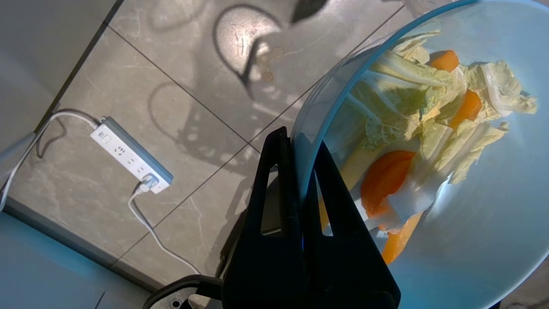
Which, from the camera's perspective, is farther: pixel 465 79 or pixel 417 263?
pixel 417 263

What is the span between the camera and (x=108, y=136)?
710 mm

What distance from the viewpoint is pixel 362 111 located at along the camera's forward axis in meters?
0.116

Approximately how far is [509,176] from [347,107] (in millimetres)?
107

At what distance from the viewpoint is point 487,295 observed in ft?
0.523

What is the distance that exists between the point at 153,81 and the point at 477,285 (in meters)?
0.658

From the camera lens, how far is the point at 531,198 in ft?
0.511

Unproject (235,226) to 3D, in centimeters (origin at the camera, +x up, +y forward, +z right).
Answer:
(-20.4, 90.0, -11.2)

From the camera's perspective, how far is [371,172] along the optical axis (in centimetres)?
12.9

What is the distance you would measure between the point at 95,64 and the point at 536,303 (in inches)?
56.22

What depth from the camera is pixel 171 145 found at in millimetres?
756

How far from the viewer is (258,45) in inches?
24.36

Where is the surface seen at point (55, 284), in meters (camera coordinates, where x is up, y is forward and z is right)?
(-0.368, 0.872, -0.617)

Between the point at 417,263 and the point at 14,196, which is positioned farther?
the point at 14,196

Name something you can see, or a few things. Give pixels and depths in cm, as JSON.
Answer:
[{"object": "dish", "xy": [490, 229], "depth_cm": 16.8}, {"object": "scraps", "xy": [431, 117], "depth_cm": 12.2}, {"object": "white power strip", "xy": [131, 155], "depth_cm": 73.6}]

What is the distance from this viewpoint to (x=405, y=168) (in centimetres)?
12.3

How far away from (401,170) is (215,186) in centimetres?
72.9

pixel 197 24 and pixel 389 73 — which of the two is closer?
pixel 389 73
